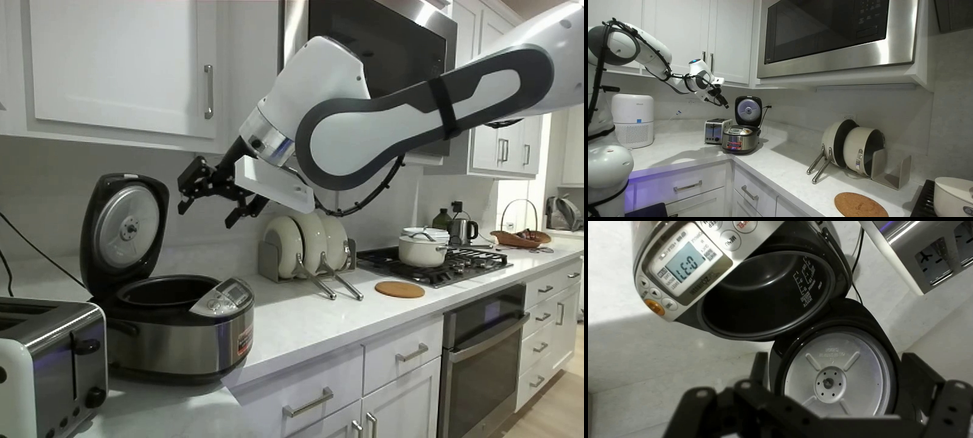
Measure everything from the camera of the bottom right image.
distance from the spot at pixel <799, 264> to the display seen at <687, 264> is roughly 9.6 in
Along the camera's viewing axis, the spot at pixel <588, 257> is 15.8 in out.
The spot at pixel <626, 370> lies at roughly 28.8 in from the camera.
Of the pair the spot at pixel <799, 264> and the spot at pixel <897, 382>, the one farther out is the spot at pixel <799, 264>.
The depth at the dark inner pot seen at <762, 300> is 19.5 in.
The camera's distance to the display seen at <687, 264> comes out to 10.3 in.
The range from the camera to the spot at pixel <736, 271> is 18.4 in.
